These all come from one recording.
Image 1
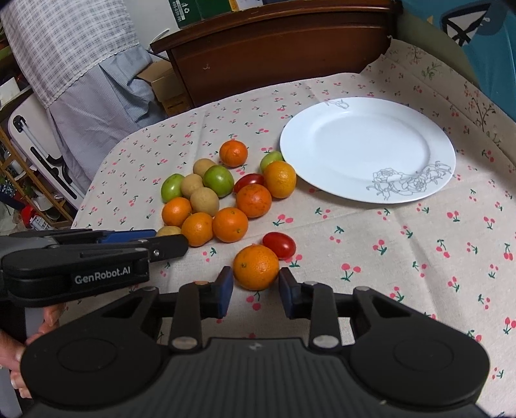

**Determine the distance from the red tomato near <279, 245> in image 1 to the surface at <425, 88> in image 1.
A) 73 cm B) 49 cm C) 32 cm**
C

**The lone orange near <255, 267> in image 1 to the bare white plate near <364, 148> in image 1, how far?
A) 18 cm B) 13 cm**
A

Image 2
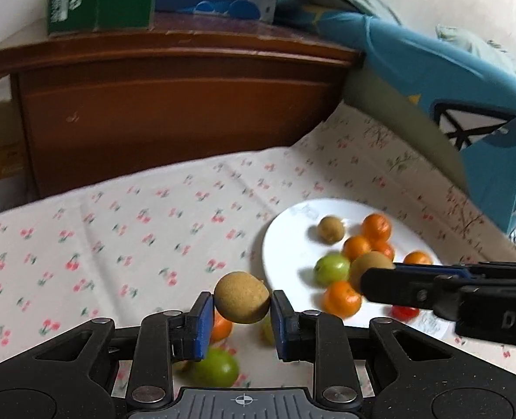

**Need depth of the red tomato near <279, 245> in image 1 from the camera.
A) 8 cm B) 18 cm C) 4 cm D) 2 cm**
B

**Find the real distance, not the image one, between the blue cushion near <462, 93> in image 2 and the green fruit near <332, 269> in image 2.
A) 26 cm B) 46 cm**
A

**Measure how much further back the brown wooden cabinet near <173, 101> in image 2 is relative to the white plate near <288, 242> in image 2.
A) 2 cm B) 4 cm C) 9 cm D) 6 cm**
D

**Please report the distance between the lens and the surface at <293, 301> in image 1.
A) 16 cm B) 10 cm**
B

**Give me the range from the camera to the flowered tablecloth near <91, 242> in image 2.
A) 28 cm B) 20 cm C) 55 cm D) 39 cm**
A

